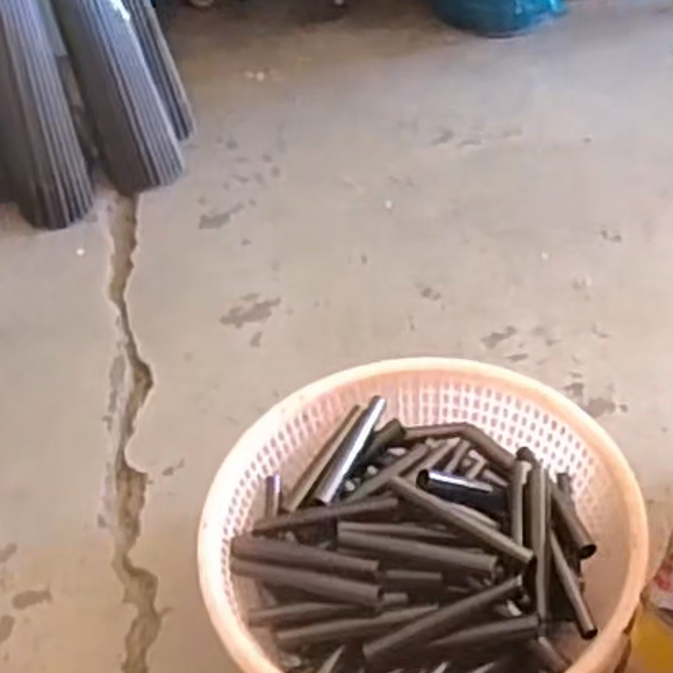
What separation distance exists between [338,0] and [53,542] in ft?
3.733

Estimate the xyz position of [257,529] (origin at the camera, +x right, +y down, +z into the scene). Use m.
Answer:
(-0.076, 0.190, 0.922)

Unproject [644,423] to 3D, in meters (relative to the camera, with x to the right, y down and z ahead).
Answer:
(0.353, 0.100, 1.071)

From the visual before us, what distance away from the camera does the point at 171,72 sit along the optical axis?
4.886 feet

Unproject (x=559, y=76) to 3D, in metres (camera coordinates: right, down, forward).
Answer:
(0.356, -0.408, 1.559)

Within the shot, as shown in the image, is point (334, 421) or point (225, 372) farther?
point (225, 372)

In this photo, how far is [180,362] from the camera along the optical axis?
3.915ft

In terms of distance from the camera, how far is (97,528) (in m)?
1.038

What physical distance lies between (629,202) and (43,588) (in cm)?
92.1

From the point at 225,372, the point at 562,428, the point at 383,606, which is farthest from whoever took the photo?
the point at 225,372

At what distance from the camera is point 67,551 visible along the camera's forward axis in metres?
1.017

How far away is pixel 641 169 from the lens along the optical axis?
1.400 metres

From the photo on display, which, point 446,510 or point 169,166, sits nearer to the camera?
point 446,510

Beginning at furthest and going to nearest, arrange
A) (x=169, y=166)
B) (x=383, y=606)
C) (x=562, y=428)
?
(x=169, y=166) → (x=562, y=428) → (x=383, y=606)

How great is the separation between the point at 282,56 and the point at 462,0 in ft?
1.011

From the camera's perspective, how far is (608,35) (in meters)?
1.621

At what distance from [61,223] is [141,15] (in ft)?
1.047

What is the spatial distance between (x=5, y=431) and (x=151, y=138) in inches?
19.89

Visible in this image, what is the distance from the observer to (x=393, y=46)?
1.659 metres

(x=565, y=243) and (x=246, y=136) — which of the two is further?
(x=246, y=136)

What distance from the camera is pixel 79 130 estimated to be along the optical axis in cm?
140.1

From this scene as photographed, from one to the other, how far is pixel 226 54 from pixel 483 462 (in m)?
0.960

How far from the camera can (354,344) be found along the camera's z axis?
1.203 meters
